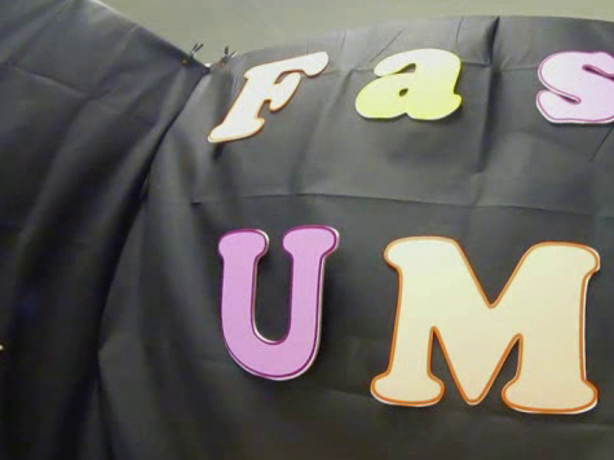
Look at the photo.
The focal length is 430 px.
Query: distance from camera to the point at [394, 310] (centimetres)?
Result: I'd say 67.9 cm.
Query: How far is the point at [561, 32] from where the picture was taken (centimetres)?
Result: Roughly 77.2 cm from the viewpoint.
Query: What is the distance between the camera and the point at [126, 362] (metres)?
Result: About 1.014 m.
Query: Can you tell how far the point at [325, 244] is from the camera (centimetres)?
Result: Maybe 74.4 cm.
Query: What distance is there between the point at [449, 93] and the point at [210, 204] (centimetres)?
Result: Somewhere around 61.1 cm.
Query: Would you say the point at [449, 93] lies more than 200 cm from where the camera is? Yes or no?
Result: No.
